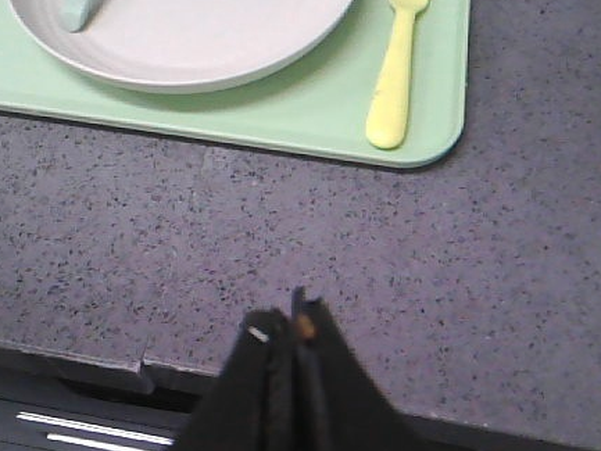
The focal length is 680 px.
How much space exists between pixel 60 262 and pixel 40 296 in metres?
0.019

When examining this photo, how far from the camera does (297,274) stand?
0.344 m

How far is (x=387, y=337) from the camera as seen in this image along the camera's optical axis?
1.081 feet

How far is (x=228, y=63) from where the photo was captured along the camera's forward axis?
409mm

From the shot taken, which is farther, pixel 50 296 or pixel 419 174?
pixel 419 174

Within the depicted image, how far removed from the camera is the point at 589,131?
39.0cm

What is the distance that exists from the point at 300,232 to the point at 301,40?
0.130 meters

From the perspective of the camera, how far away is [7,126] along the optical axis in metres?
0.386

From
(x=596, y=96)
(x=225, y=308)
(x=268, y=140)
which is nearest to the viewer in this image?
(x=225, y=308)

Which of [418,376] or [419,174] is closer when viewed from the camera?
[418,376]

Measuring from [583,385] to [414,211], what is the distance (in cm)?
11.2

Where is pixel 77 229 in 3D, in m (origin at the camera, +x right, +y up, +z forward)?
(-0.117, -0.002, 0.355)

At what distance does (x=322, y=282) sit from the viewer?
34.3 centimetres

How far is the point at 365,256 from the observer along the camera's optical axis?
0.350 metres

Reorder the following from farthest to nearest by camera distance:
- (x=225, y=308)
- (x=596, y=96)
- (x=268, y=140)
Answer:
(x=596, y=96) → (x=268, y=140) → (x=225, y=308)

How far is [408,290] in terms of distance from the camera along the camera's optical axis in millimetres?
341

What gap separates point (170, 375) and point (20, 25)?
247mm

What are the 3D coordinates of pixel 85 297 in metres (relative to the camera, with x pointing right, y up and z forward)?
(-0.105, -0.035, 0.336)

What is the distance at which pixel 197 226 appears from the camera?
356mm

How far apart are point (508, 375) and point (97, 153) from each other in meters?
0.241

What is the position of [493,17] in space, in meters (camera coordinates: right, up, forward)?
(0.123, 0.132, 0.433)

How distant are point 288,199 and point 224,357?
9.1cm
